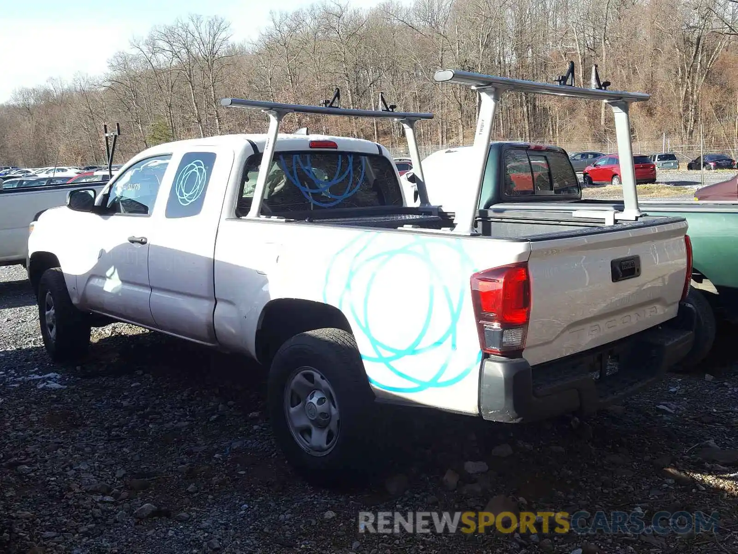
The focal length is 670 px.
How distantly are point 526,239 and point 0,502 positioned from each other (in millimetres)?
3080

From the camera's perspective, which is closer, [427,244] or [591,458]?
[427,244]

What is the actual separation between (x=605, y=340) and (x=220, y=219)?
8.20 feet

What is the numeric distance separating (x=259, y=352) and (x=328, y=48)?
73.1m

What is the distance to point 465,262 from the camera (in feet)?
9.67

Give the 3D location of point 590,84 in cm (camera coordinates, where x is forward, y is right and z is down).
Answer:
(437, 144, -125)

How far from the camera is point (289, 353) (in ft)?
12.0

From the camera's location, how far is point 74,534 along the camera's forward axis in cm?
331

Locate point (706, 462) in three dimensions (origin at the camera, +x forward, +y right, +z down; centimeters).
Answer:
(390, 196, 108)

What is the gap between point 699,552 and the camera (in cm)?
304

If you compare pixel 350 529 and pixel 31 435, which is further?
pixel 31 435

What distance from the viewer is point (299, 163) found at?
491 centimetres

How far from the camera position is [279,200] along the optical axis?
4.75 metres

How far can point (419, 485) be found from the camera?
3668mm

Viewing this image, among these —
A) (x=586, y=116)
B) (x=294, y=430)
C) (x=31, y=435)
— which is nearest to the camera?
(x=294, y=430)

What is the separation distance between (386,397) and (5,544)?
76.1 inches

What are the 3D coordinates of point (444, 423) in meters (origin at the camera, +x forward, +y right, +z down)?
(4.35, 0.49, 0.95)

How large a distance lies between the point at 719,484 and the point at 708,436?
68cm

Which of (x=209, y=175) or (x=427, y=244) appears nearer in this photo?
(x=427, y=244)

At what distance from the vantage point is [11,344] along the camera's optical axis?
23.3 ft

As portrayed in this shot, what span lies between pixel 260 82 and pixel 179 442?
225ft

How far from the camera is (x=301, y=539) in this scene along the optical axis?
322cm

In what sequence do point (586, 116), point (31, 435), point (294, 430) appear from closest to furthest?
point (294, 430) → point (31, 435) → point (586, 116)
